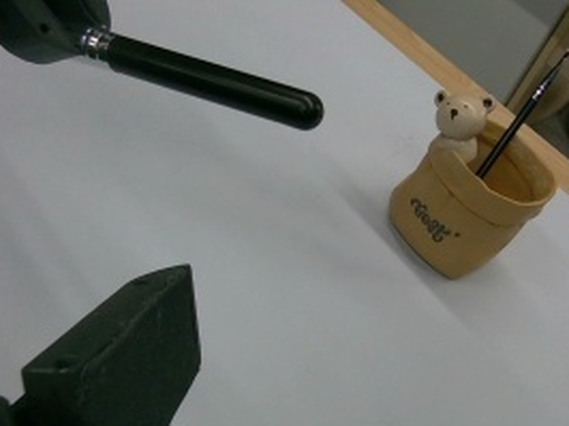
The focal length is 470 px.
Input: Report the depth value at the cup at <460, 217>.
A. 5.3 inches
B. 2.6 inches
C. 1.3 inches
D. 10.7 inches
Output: D.
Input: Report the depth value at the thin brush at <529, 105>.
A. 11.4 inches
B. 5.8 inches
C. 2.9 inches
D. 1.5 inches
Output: A.
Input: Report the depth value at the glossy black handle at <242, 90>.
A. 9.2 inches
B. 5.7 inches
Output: B.
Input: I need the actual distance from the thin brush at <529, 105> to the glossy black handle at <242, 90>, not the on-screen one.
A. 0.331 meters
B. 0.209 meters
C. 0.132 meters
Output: B.
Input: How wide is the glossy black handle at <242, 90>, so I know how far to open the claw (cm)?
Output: 1.1 centimeters.
